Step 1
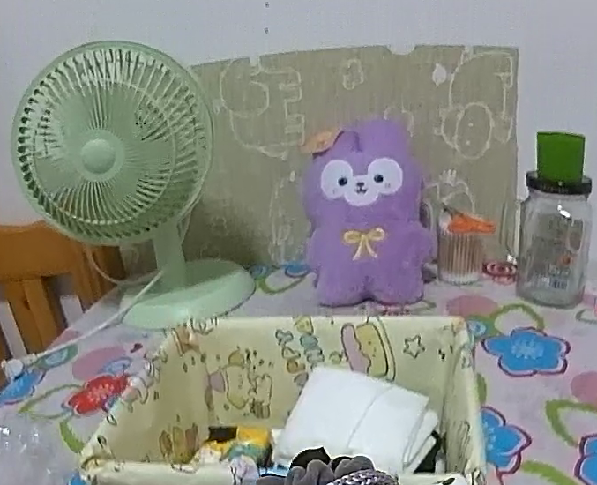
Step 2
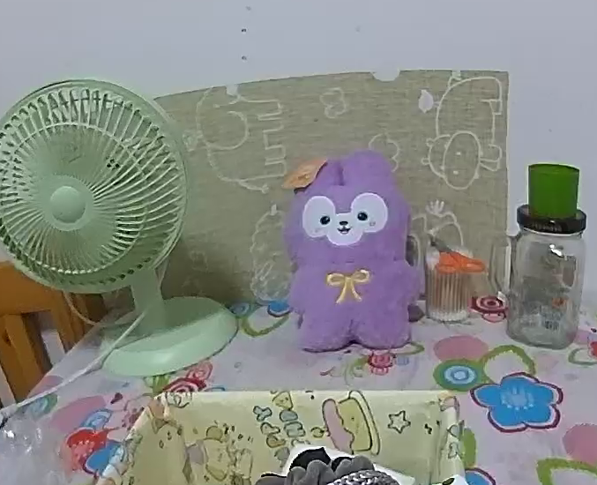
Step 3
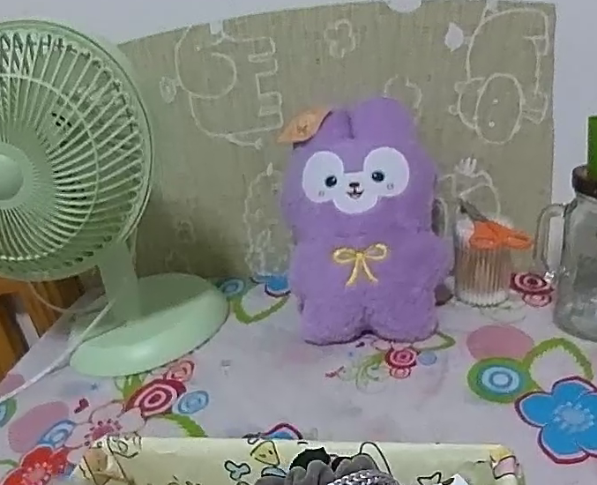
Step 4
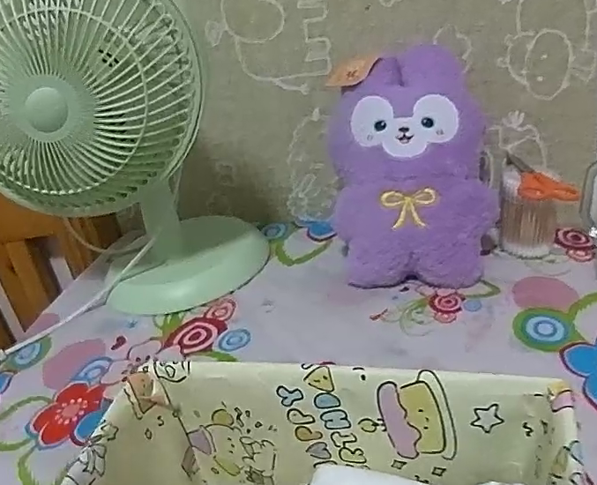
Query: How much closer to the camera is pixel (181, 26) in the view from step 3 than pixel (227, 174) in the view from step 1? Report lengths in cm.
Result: 20.4cm
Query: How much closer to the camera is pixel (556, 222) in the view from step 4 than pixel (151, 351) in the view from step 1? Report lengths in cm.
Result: 8.7cm
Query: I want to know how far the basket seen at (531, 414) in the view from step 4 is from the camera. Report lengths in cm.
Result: 20.0cm
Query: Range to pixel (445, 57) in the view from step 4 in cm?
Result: 47.3cm
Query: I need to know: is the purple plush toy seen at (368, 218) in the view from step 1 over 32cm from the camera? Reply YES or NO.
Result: YES
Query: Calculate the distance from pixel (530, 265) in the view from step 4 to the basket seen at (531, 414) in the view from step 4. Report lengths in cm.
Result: 28.7cm
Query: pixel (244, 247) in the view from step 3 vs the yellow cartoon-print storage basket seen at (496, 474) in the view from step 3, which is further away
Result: pixel (244, 247) in the view from step 3
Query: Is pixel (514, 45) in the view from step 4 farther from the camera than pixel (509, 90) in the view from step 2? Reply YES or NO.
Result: NO
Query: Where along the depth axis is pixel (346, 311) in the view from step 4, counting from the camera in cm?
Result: 43.7cm
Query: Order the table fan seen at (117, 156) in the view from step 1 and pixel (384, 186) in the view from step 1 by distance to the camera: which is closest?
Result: the table fan seen at (117, 156) in the view from step 1
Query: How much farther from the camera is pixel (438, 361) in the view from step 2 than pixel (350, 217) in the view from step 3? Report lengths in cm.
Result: 7.5cm
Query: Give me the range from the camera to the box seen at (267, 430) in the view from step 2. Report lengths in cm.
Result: 32.7cm
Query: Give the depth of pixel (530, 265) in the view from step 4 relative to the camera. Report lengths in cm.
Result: 46.0cm
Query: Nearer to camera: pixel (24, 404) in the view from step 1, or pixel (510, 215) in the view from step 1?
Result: pixel (24, 404) in the view from step 1
